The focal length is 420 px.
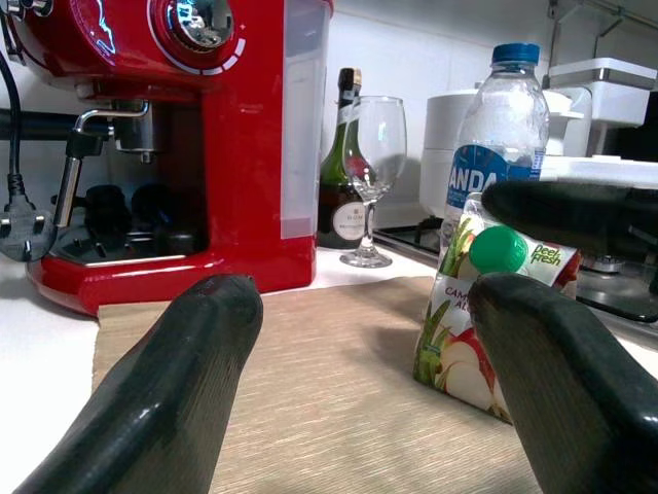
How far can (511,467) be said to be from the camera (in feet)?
0.611

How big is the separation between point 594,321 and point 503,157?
22.7cm

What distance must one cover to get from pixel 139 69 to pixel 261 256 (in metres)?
0.179

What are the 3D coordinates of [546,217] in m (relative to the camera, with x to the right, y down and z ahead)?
(0.087, -0.013, 0.168)

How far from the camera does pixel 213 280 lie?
9.1 cm

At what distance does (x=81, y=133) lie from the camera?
0.307 m

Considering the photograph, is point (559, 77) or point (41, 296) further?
point (559, 77)

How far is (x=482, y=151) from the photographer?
0.279m

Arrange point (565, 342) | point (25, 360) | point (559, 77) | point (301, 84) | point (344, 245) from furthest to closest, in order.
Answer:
point (559, 77), point (344, 245), point (301, 84), point (25, 360), point (565, 342)

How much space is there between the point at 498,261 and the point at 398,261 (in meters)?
0.307

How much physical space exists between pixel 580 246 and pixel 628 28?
1.145 m

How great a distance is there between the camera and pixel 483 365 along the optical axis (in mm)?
224

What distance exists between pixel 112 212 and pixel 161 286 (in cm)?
17.6

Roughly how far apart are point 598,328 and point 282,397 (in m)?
0.194

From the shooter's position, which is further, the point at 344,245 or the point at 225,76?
the point at 344,245

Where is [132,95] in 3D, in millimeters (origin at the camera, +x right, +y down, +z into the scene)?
(-158, -121, 325)

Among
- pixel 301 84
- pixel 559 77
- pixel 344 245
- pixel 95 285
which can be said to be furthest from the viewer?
pixel 559 77

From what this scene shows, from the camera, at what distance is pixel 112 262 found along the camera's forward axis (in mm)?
331

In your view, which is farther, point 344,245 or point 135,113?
point 344,245

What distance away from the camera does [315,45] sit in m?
0.372

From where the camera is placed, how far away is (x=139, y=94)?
0.324 metres

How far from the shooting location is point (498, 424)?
0.217 meters

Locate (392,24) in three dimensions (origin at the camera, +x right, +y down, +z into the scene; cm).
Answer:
(9.4, -35.8, 65.6)
